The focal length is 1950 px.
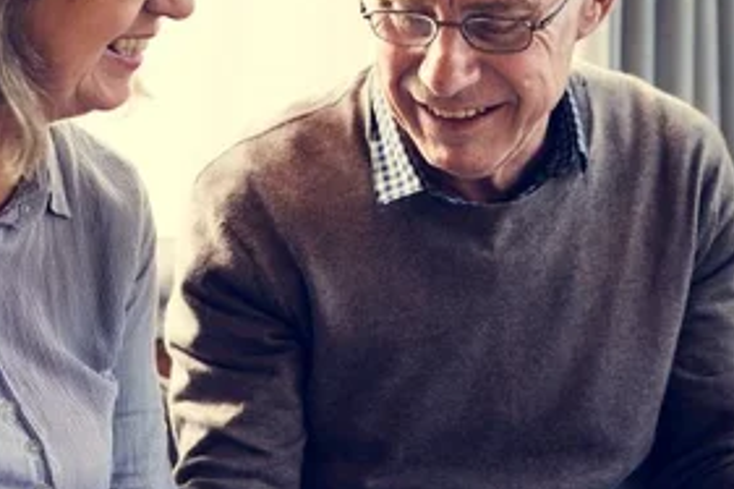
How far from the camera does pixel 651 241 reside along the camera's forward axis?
195cm

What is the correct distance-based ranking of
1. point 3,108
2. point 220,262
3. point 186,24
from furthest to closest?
point 186,24 → point 220,262 → point 3,108

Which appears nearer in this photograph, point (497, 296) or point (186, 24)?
point (497, 296)

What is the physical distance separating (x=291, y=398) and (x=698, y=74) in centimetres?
111

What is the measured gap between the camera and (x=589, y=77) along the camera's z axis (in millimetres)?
2048

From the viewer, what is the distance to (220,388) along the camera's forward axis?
1.82 m

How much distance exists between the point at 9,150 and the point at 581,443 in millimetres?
645

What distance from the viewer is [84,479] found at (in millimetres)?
1585

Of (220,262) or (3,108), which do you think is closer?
(3,108)

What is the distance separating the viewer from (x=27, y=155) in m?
1.53

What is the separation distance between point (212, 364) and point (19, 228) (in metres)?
0.32

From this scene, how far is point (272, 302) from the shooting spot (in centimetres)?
184

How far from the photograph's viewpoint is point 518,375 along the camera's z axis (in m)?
1.87

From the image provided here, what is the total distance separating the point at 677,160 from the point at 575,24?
0.66ft

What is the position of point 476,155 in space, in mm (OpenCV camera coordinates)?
(103, -83, 1819)

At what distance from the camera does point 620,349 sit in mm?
1903

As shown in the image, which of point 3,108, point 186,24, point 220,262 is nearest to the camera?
point 3,108

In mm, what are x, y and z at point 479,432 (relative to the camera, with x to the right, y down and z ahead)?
(108, 180, 1868)

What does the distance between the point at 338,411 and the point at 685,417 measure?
353 millimetres

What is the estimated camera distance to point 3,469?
150 centimetres

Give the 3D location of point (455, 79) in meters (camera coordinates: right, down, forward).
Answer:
(0.08, -0.15, 1.77)

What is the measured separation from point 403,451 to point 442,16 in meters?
0.41

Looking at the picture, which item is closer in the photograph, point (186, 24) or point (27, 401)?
point (27, 401)
